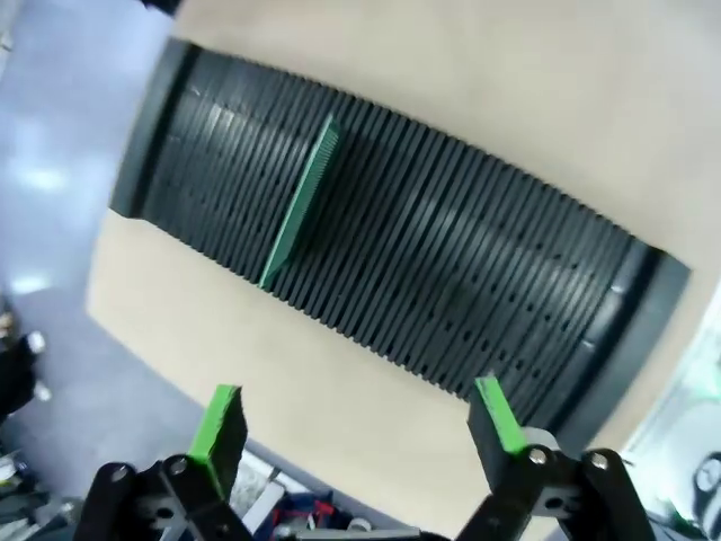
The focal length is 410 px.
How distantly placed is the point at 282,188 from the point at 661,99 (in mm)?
333

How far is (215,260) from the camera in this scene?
34.9 centimetres

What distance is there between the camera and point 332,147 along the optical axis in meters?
0.301

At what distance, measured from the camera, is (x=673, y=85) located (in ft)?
0.810

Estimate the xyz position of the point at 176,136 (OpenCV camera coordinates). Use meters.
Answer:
(-0.171, -0.130, 0.339)

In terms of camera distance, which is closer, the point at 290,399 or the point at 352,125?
the point at 352,125

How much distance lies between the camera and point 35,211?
160.6cm

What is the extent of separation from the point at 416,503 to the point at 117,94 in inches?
69.46

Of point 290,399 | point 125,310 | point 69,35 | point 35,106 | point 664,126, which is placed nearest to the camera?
point 664,126

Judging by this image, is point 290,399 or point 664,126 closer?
point 664,126

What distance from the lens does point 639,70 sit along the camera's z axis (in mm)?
254

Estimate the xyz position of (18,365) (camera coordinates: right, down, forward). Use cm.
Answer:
(-191.2, 49.9, 167.0)

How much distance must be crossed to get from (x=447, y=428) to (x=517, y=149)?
23.9 cm

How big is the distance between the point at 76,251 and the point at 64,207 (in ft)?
0.731

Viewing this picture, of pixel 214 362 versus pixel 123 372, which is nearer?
pixel 214 362

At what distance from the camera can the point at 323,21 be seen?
313 mm

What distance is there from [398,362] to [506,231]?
132 mm

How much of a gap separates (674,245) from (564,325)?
0.125 meters

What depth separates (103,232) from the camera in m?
0.407

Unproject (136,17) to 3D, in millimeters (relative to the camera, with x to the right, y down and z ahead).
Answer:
(-946, -1097, 1296)

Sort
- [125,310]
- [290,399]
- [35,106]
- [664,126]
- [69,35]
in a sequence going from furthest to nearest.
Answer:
[35,106], [69,35], [125,310], [290,399], [664,126]

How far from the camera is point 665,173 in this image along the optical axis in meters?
0.263

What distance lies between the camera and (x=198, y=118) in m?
0.332
